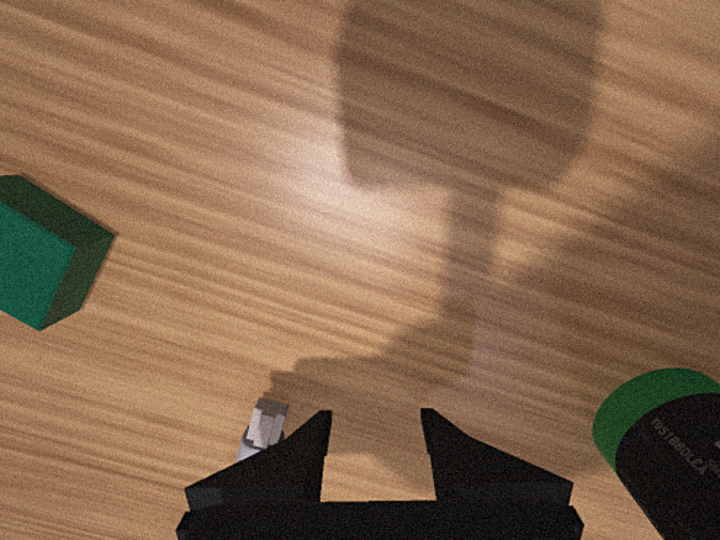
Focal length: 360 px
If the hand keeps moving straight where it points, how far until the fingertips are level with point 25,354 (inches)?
0.3 inches
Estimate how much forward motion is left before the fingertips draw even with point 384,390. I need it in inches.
0.2 inches
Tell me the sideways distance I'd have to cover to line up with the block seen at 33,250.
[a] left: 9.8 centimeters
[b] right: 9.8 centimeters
a
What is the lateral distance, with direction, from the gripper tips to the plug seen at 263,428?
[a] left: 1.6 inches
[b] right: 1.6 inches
a
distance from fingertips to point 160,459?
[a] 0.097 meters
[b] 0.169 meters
a
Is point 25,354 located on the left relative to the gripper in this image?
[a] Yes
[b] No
a
